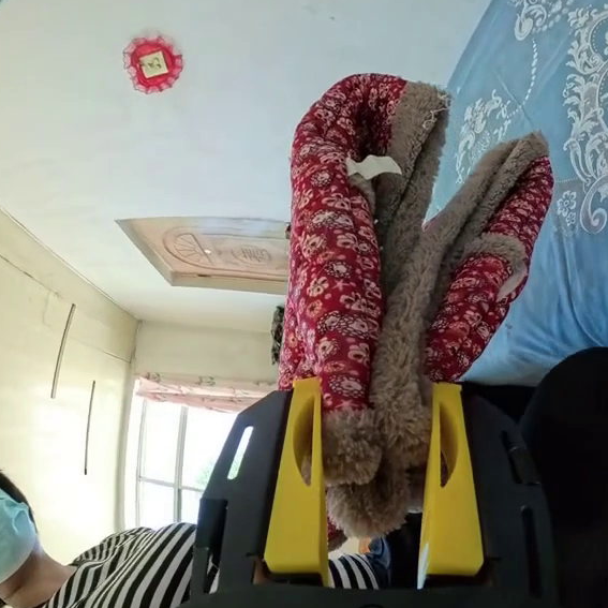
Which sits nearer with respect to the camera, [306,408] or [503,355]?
[306,408]

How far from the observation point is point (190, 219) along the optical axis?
1703 millimetres

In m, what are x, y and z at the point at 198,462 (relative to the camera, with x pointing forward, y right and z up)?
(2.801, -1.168, -1.548)

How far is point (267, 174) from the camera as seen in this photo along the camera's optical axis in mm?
1256

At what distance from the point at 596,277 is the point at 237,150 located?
4.081 ft

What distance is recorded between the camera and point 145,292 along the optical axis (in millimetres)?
2601

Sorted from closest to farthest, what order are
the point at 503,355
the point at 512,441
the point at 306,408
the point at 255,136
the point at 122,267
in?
the point at 512,441, the point at 306,408, the point at 503,355, the point at 255,136, the point at 122,267

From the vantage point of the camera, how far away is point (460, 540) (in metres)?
0.04

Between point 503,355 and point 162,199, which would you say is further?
point 162,199

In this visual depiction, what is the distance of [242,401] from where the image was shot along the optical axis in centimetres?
283.7

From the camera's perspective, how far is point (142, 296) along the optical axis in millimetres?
2694

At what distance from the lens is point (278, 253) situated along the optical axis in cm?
192.0

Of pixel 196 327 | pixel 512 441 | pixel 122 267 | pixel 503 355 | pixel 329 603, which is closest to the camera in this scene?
pixel 329 603

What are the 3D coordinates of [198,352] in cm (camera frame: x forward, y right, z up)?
(306.3, -109.2, -44.7)

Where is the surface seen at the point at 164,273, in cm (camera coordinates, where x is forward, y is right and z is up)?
(229.3, -107.3, 27.0)

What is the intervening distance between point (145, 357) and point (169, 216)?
2085mm

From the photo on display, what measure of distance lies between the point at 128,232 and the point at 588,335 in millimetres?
2147

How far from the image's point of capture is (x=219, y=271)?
226.3 centimetres

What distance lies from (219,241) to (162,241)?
0.42 meters

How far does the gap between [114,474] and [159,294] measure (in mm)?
1968

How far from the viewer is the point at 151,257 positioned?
2.10 meters

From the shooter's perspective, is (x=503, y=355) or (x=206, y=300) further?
(x=206, y=300)
